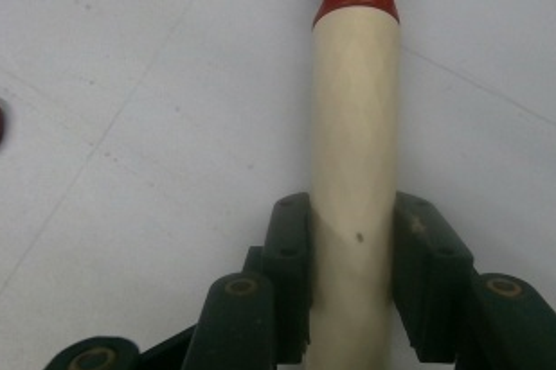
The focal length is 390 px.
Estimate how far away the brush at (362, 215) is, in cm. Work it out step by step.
Real size ≈ 1.8 cm
Edges: (312, 214), (392, 216)
Apparent size = √((392 − 312)² + (216 − 214)²) = 80 px
Distance = focal length × real size / apparent size = 390 × 1.8 / 80 = 8.8 cm
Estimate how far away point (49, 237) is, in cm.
11.1
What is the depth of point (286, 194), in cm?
11.5
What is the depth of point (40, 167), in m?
0.114
